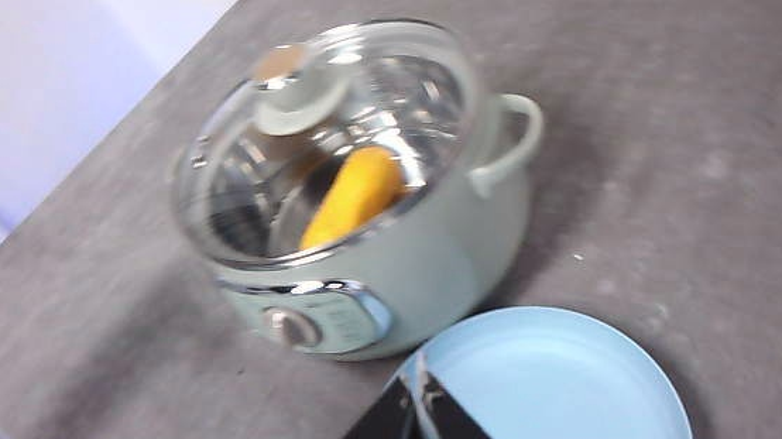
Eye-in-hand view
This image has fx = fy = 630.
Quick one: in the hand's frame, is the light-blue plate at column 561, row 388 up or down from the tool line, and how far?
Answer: Down: 149 millimetres.
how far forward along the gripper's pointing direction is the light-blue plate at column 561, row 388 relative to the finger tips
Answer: 238 millimetres.
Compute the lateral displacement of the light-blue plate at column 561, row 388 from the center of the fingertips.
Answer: Right: 94 millimetres.
